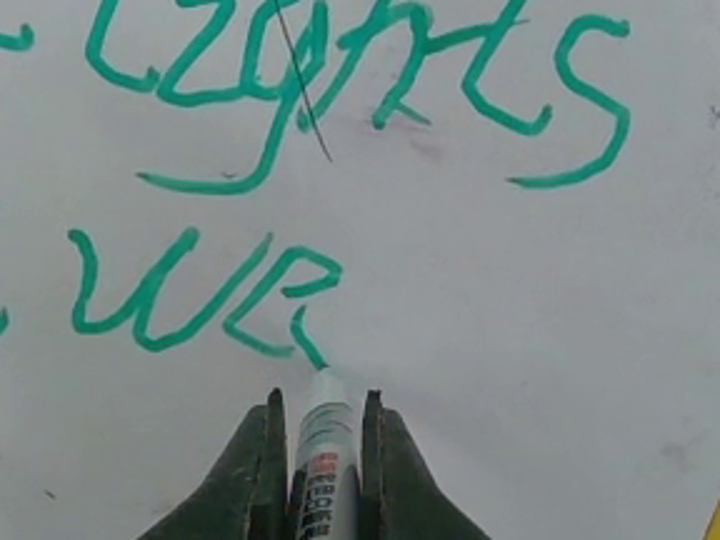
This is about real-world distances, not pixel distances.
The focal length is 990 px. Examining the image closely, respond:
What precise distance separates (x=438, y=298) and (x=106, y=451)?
79mm

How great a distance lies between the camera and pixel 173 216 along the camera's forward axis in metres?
0.19

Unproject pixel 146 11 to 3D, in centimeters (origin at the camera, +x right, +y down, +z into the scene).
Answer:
(-3.7, -4.5, 17.4)

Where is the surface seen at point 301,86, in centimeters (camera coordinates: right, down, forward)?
(-1.1, -3.4, 18.2)

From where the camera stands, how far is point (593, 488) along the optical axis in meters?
0.23

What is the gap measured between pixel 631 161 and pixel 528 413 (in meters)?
0.06

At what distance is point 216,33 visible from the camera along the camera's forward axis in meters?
0.18

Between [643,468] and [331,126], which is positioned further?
[643,468]

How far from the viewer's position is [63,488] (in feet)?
0.71

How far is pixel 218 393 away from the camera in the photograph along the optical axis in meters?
0.21

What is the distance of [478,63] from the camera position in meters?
0.18

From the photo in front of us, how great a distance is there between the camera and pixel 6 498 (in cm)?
21.6

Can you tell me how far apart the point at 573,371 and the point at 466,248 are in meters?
0.04

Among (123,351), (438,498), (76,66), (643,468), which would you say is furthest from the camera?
(643,468)

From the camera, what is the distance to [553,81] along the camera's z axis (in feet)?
0.61

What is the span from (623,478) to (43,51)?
154 millimetres

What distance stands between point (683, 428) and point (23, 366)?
14.5cm

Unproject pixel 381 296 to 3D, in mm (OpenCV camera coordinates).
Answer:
(4, 5, 201)

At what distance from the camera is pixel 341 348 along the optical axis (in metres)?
0.21

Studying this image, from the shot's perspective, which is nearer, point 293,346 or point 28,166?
point 28,166

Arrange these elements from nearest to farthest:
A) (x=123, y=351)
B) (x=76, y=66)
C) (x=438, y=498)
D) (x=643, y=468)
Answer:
1. (x=438, y=498)
2. (x=76, y=66)
3. (x=123, y=351)
4. (x=643, y=468)

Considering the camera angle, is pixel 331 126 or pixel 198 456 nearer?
pixel 331 126

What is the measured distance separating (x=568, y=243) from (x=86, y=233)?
96 millimetres
